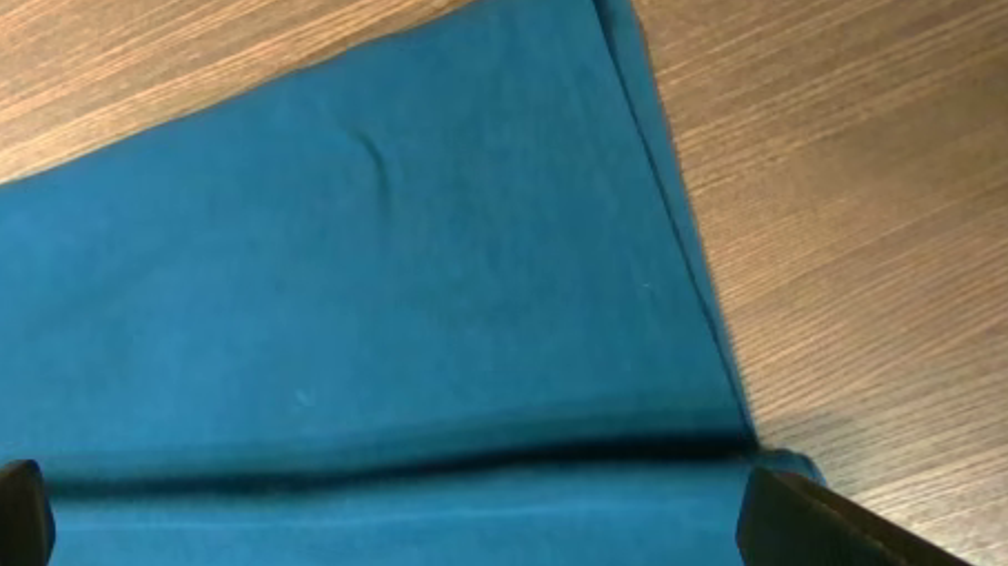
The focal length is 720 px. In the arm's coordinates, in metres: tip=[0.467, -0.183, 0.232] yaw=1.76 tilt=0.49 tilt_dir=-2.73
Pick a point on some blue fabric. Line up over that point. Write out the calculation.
Blue fabric: at (325, 325)
Going straight down, the gripper lands at: (475, 337)
Offset right in the picture: about -0.071 m
Offset up in the picture: about 0.005 m
Picture right, in the arm's axes = (cos(yaw), sin(yaw)) = (cos(1.76), sin(1.76)) = (-0.188, 0.982)
Picture up, in the arm's axes = (-sin(yaw), cos(yaw)) = (-0.982, -0.188)
Move = offset right * picture right + offset up * picture up = -0.071 * (-0.188, 0.982) + 0.005 * (-0.982, -0.188) = (0.008, -0.071) m
New position = tip + move = (0.467, -0.183) + (0.008, -0.071) = (0.475, -0.254) m
Distance to move = sqrt(0.008^2 + (-0.071)^2) = 0.071 m
Lined up before the move (within 0.02 m)? 0.071 >= 0.02, so no
